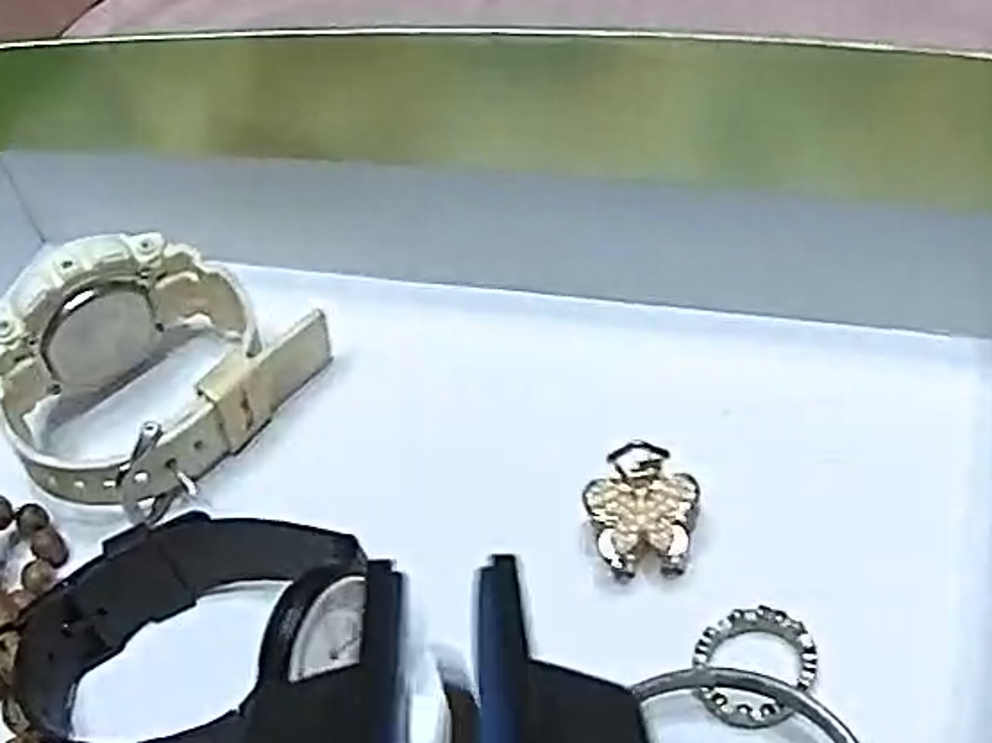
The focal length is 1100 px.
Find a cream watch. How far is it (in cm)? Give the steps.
Position in the image: (90, 317)
Opposite edges: (38, 258), (233, 452)
Span in pixels = sqrt((233 - 38)^2 + (452 - 258)^2) = 275 px
True span: about 6.2 cm
Distance = focal length * true span / span in pixels = 1100 * 6.2 / 275 = 24.8 cm
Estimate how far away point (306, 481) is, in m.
0.234
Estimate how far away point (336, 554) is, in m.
0.192
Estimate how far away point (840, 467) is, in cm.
20.7
